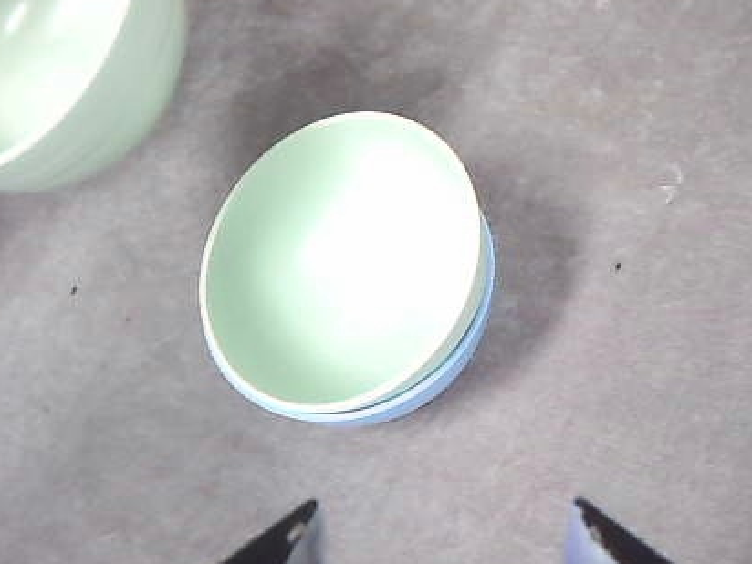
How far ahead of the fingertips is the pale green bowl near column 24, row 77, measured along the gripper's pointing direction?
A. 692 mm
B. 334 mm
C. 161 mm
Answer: B
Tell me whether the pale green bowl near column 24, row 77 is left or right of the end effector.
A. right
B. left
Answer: B
